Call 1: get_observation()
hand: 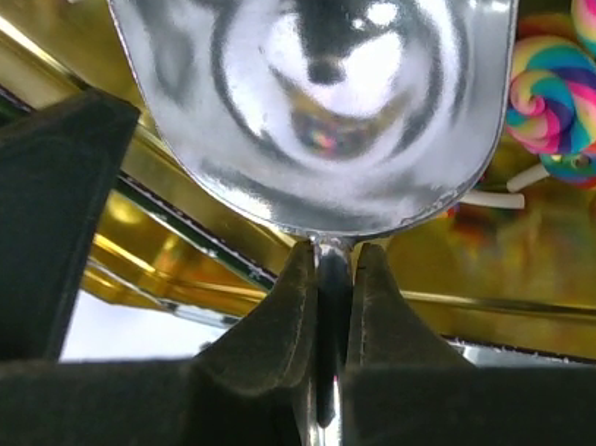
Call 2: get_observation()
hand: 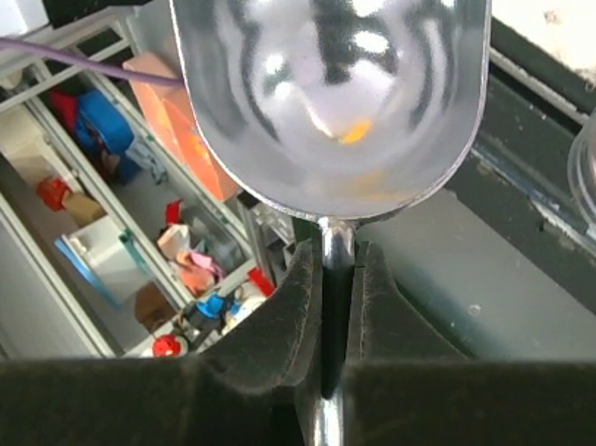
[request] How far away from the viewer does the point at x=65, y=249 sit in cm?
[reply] 231.7 centimetres
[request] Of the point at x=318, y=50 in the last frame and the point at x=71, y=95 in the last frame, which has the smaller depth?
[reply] the point at x=318, y=50 in the last frame
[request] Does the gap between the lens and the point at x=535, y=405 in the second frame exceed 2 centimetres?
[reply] yes
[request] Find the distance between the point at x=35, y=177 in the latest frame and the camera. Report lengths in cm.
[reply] 263.2 centimetres
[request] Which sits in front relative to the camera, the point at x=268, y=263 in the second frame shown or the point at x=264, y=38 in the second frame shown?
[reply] the point at x=264, y=38 in the second frame shown
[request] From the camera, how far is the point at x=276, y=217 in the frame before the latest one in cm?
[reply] 10.7 centimetres
